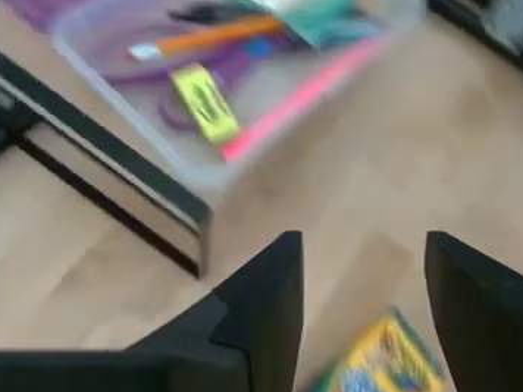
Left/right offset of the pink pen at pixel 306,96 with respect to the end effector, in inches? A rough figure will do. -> 1 in to the left to line up with the pink pen at pixel 306,96.
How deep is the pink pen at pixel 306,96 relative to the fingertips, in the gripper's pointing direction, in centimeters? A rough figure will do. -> About 21 cm, forward only.
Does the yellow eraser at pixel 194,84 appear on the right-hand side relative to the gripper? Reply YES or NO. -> NO.
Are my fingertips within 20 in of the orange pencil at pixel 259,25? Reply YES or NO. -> YES.
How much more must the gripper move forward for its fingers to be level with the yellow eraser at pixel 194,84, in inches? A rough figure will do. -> 7 in forward.
